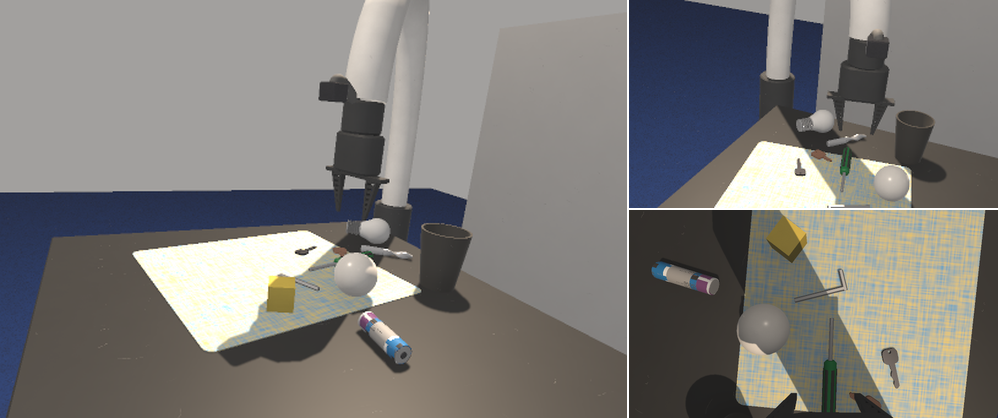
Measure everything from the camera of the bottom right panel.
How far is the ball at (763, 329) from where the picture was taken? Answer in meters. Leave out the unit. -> 0.183
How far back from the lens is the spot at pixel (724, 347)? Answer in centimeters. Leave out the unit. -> 24.1
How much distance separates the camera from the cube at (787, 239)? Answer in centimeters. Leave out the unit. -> 20.7
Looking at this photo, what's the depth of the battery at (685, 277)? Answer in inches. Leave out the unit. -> 8.6
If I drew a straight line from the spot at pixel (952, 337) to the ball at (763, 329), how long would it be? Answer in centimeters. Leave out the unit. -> 23.2
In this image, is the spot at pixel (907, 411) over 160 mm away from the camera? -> yes
